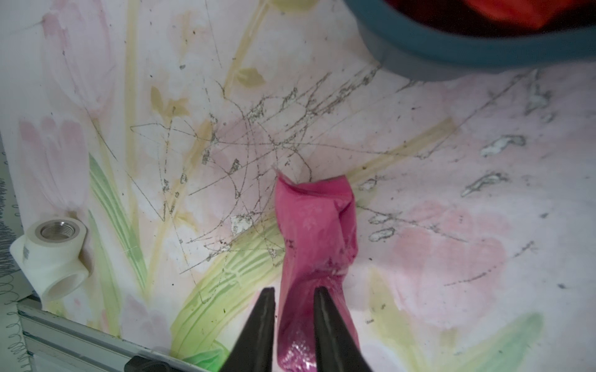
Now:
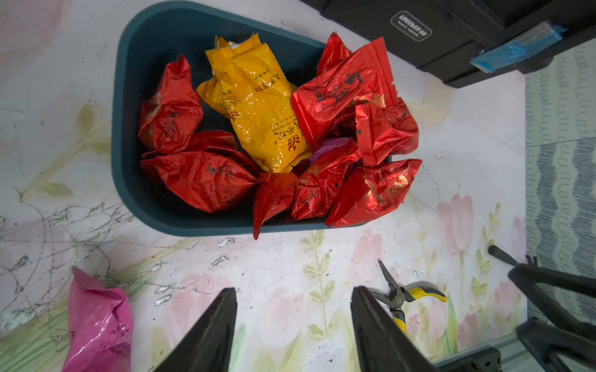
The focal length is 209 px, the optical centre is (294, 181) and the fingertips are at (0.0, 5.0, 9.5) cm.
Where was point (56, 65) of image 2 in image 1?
out of view
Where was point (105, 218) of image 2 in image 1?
[300, 110]
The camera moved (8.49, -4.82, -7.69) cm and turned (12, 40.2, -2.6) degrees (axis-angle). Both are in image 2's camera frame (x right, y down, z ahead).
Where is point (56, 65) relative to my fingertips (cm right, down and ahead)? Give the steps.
In image 1: out of view, so can't triangulate
Depth by eye: about 17.6 cm
Right of the camera: about -20.1 cm
Down from the camera: about -9.2 cm
Offset = (right, down, depth) - fingertips = (-20.1, -9.2, 17.6) - (0.0, 5.0, 9.5) = (-20.1, -14.2, 8.1) cm
Between the fingers? no
